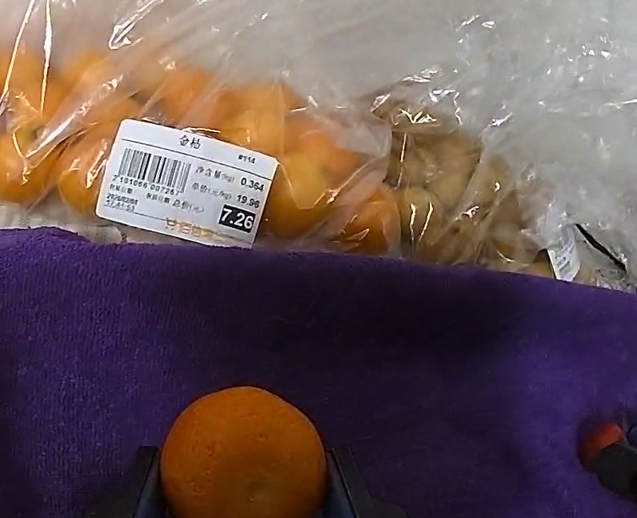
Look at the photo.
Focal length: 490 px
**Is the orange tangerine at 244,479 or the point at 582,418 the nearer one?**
The orange tangerine at 244,479.

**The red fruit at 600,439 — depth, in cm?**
17.5 cm.

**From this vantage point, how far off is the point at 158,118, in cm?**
16.4 cm.

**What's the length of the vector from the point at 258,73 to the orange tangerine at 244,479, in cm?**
15.4 cm.

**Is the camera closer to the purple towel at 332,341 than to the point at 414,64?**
Yes.

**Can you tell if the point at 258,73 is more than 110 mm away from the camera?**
Yes.

